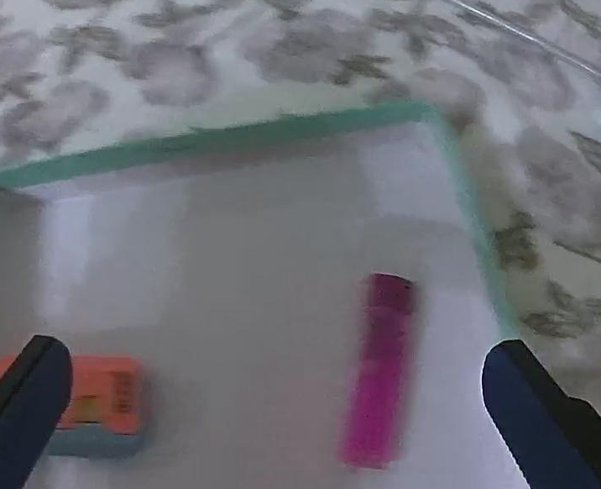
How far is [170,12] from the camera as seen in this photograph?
0.984ft

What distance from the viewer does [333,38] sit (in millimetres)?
288

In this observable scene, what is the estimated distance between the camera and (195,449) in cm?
19.8

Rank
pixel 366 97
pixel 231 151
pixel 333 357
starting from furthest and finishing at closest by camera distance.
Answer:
pixel 366 97
pixel 231 151
pixel 333 357

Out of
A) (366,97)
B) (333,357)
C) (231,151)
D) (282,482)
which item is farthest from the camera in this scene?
(366,97)

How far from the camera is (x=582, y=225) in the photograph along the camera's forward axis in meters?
0.24

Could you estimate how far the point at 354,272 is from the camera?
228 mm

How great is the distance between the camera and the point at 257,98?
0.885 ft

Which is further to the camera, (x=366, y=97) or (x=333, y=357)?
(x=366, y=97)

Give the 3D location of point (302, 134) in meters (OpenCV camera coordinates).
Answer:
(0.001, -0.051, 0.238)

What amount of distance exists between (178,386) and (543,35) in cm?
29.9

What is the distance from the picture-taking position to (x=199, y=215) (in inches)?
9.43

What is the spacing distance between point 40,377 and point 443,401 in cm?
16.4

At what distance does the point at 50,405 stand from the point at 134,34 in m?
0.26

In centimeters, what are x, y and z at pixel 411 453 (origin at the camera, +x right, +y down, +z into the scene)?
(4.6, 8.6, 19.6)

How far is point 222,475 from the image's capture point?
0.636 feet

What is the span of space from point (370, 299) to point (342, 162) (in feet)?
0.24

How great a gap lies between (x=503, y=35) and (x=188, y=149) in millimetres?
209

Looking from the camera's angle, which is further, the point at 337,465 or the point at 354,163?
the point at 354,163

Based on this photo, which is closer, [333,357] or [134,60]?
[333,357]

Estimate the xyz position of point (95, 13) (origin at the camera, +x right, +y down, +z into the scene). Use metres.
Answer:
(-0.138, -0.153, 0.302)

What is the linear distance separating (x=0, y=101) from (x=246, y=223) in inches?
7.19

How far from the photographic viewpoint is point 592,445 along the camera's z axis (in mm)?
72
